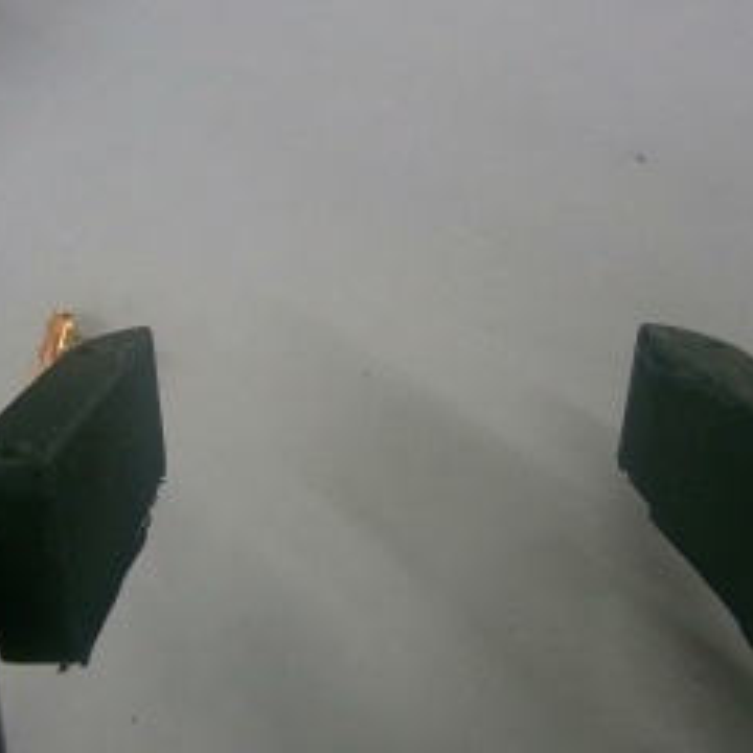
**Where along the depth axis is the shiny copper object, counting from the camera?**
Approximately 15.1cm.

